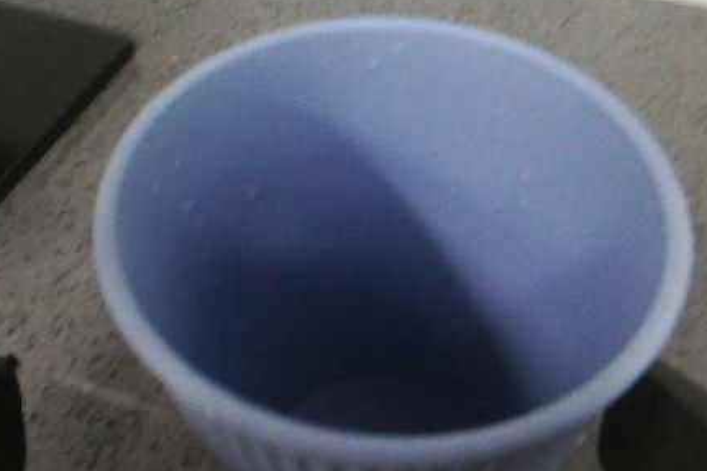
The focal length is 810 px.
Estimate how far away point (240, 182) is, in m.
0.15
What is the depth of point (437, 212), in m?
0.17
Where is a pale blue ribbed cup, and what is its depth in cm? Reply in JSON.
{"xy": [394, 245], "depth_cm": 17.5}
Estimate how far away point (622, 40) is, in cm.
31.2
